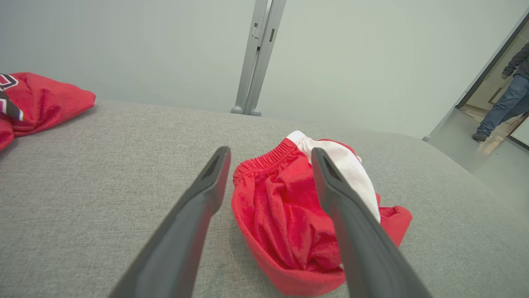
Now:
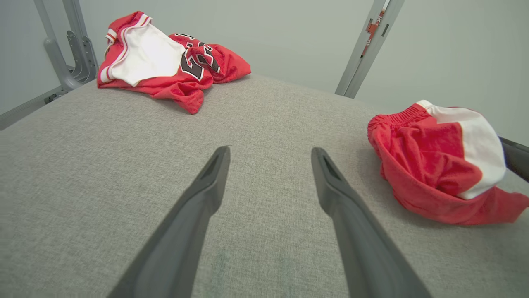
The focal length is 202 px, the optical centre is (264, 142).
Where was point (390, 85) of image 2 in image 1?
[287, 88]
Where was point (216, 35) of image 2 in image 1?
[70, 47]
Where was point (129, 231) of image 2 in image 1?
out of view
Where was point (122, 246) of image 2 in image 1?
out of view
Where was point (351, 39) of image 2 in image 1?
[239, 45]
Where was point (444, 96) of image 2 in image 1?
[335, 93]
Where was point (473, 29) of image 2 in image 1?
[348, 30]
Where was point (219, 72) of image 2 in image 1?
[23, 119]
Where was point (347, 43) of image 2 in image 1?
[236, 49]
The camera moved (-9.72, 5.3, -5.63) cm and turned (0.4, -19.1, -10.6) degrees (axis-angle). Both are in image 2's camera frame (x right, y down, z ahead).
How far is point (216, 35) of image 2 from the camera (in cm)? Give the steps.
Match in image 1: (70, 47)
Lens distortion: too large to triangulate
Depth: about 67.9 cm
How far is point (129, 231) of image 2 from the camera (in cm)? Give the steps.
Match in image 1: out of view, so can't triangulate
Depth: about 15.3 cm
